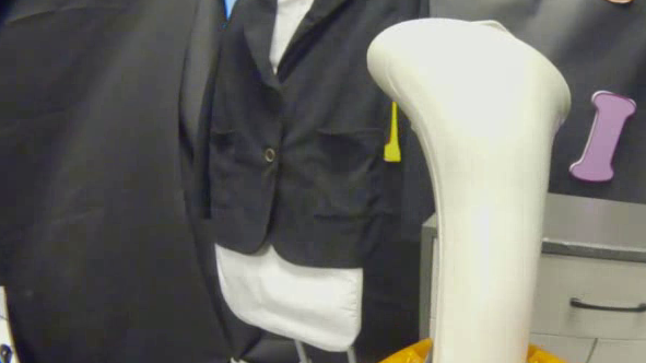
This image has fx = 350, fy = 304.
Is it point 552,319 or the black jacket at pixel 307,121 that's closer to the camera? point 552,319
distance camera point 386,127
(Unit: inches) approx. 21.5 inches
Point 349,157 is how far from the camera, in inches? approx. 21.4 inches
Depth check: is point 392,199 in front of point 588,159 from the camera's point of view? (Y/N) Y
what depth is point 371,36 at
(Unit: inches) approx. 20.9 inches
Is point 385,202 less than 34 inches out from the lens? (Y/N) Y
